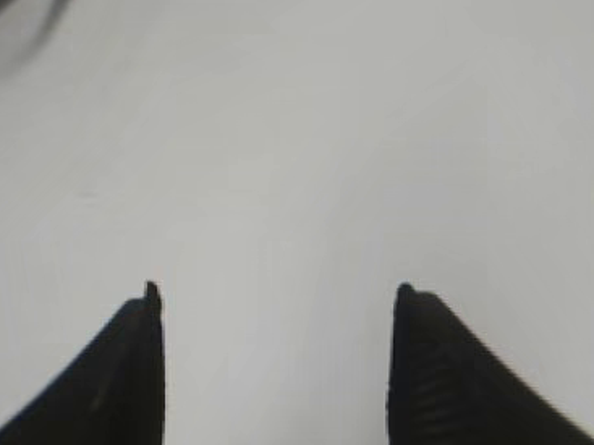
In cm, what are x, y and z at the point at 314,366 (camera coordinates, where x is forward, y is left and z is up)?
(39.2, -0.9, -7.0)

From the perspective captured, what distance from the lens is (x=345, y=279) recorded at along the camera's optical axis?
418 millimetres

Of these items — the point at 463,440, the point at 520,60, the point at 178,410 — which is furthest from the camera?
the point at 520,60

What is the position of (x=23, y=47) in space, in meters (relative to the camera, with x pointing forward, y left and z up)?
(0.499, 0.174, 0.111)

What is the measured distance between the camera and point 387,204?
44.3 centimetres

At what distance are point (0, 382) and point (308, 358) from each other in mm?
148

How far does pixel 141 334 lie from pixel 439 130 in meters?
0.385

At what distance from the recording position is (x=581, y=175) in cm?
45.7

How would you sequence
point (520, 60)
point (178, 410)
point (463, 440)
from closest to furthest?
point (463, 440)
point (178, 410)
point (520, 60)

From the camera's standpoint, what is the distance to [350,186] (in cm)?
44.9

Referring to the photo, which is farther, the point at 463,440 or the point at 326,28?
the point at 326,28

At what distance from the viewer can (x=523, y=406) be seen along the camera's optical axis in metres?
0.089

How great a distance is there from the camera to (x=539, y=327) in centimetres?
40.6

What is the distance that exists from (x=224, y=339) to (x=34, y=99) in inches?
7.75

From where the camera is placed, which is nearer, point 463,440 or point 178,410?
point 463,440

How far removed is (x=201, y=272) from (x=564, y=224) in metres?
0.199

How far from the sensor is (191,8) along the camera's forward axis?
0.521 meters

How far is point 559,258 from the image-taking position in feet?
1.403

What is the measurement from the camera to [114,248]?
424 mm

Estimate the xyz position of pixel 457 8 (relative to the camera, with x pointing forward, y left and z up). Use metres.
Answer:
(0.527, -0.107, 0.143)

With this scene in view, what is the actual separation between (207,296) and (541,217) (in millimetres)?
187

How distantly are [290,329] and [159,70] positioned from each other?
19.3cm

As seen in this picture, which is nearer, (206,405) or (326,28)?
(206,405)
